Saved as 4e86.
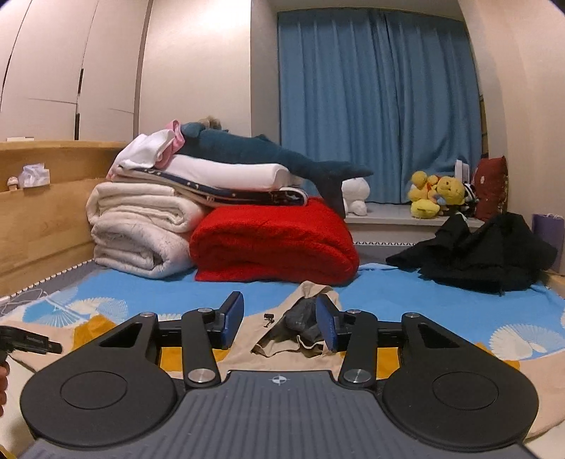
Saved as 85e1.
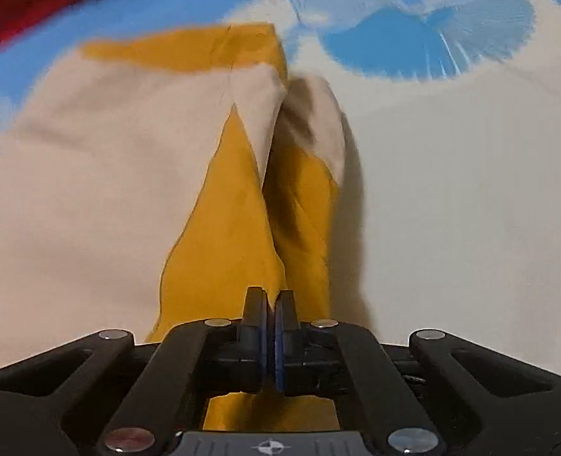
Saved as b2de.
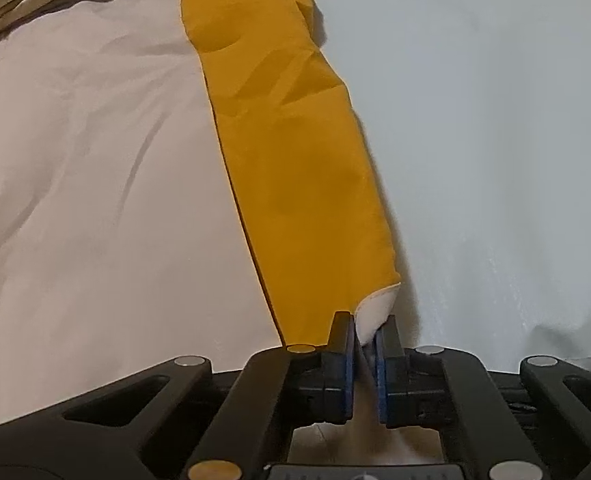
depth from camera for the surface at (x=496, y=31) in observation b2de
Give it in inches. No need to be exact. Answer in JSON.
{"value_in": 10}
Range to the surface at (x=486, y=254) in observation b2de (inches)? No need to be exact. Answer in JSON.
{"value_in": 7}
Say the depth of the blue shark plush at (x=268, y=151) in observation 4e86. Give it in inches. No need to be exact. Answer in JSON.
{"value_in": 40}
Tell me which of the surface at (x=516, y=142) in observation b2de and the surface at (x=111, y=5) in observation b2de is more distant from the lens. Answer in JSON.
{"value": "surface at (x=111, y=5) in observation b2de"}
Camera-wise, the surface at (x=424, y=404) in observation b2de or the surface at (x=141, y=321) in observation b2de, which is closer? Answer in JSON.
{"value": "surface at (x=424, y=404) in observation b2de"}
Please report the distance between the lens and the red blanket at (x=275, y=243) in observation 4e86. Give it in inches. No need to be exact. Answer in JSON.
{"value_in": 33}
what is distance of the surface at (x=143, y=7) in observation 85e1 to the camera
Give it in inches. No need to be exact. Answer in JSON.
{"value_in": 31}
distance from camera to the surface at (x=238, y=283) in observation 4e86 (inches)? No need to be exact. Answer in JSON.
{"value_in": 35}
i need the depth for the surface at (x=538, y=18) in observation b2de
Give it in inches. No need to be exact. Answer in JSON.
{"value_in": 10}
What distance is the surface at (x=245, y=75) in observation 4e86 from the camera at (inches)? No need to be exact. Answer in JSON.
{"value_in": 50}
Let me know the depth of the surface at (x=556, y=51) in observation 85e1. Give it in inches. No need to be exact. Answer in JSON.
{"value_in": 16}
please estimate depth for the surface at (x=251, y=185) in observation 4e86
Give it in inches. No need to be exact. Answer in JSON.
{"value_in": 37}
